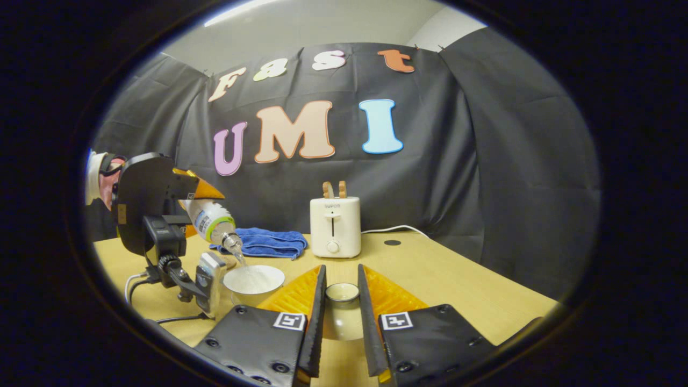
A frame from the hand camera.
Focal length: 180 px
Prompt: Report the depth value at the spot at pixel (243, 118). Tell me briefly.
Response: Approximately 72.9 centimetres.

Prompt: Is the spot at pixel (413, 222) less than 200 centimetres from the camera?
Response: Yes

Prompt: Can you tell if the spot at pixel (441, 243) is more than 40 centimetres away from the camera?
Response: Yes

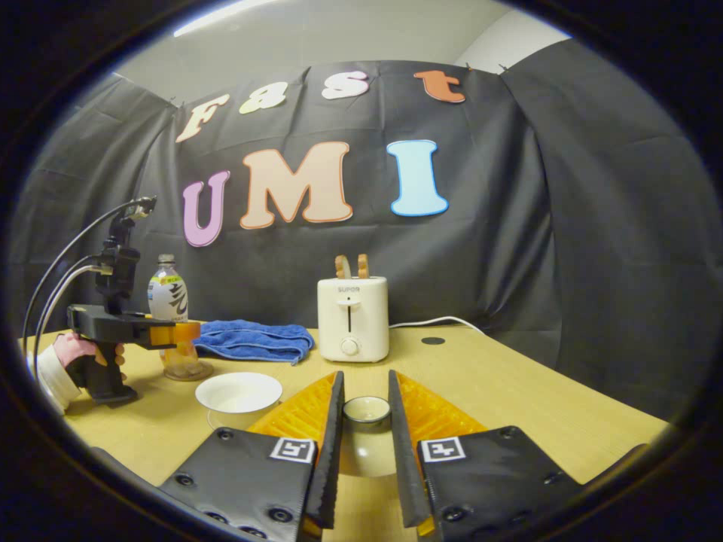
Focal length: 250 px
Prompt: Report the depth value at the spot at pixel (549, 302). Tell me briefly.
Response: Approximately 55.5 centimetres.

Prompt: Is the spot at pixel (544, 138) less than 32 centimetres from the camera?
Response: No

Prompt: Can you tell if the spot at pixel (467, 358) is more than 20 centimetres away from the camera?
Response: Yes

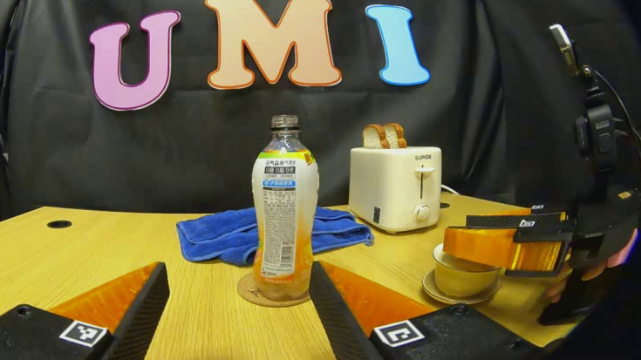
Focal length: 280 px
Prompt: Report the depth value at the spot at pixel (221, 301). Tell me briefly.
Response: Approximately 26.0 centimetres.

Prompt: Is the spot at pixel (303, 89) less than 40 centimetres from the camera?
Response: No

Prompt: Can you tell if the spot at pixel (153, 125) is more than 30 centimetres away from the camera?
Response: Yes

